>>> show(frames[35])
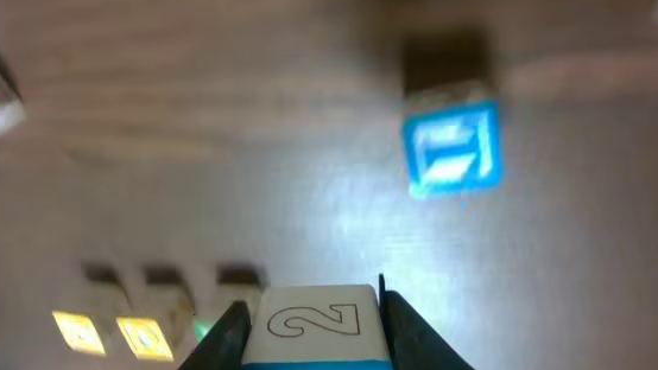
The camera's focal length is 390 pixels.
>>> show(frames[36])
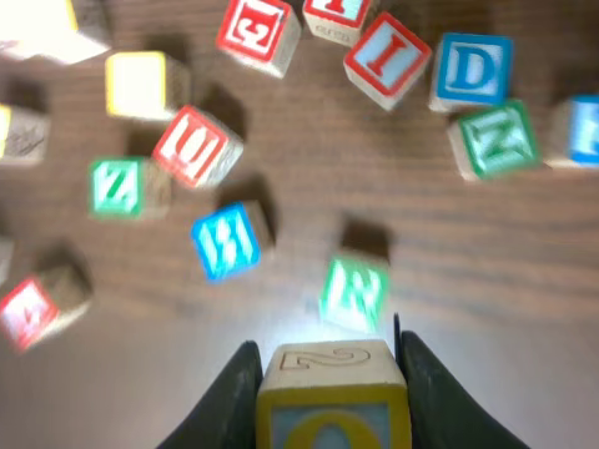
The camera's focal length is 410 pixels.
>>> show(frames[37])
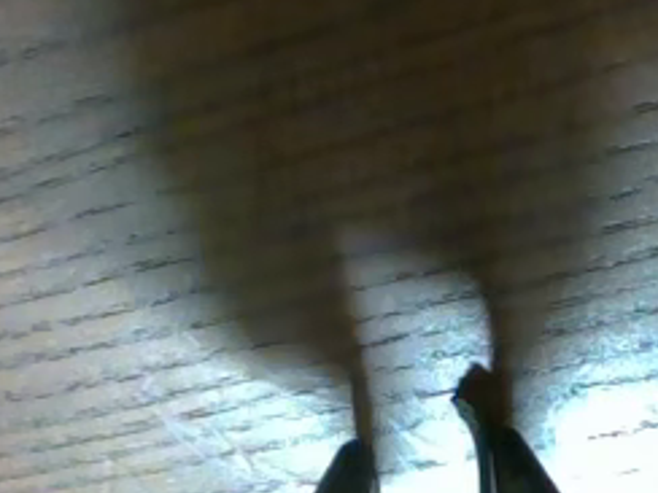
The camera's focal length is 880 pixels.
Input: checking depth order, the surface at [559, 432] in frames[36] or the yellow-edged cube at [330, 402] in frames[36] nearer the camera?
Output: The yellow-edged cube at [330, 402] in frames[36]
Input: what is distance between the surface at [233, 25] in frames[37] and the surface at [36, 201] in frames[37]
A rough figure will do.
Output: 3 centimeters
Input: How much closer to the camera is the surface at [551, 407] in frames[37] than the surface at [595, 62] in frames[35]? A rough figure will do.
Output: 5 centimeters
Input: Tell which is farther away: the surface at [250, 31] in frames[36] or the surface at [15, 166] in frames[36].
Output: The surface at [15, 166] in frames[36]
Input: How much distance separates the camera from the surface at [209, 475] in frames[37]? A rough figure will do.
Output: 11 centimeters
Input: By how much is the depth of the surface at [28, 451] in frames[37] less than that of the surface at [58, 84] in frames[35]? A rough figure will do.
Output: 8 centimeters
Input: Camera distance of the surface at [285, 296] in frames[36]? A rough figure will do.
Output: 24 centimeters
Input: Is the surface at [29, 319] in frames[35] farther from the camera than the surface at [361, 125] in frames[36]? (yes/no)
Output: Yes
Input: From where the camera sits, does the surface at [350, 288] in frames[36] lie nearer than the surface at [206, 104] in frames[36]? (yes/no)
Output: Yes
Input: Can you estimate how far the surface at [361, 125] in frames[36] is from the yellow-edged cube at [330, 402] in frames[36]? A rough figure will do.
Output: 17 centimeters
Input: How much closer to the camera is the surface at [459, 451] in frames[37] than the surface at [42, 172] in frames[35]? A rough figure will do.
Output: 12 centimeters
